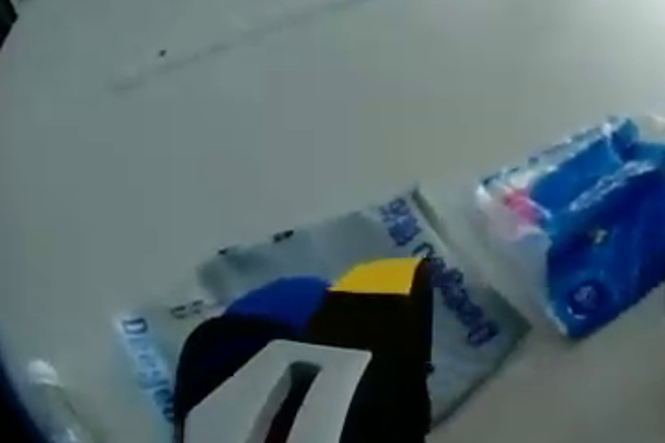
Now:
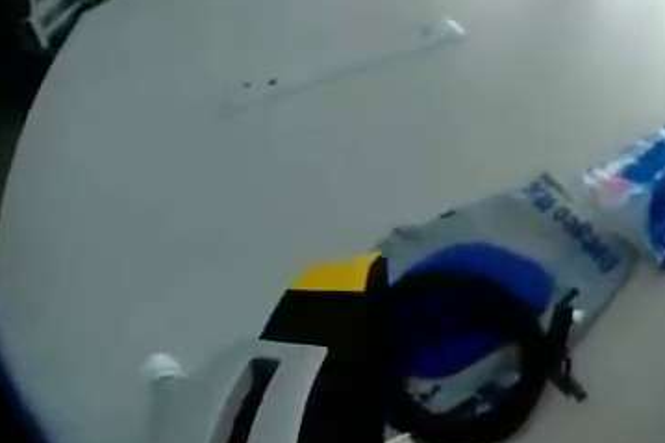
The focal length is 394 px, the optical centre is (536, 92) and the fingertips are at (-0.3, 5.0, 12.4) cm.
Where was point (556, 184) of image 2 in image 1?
[426, 206]
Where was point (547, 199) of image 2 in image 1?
[409, 227]
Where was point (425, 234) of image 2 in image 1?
[250, 261]
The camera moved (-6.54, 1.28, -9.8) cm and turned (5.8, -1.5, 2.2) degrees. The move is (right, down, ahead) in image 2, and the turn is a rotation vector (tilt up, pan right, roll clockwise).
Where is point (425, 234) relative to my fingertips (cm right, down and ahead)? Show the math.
In image 1: (250, 261)
Lens distortion: too large to triangulate
Depth by eye: about 24.5 cm
Right of the camera: about -7.5 cm
Down from the camera: about 9.5 cm
Offset = (right, down, depth) - fingertips = (-7.5, 9.5, 24.5) - (-0.3, 5.0, 12.4) = (-7.2, 4.5, 12.1) cm
Is that point where the fingertips would close? no
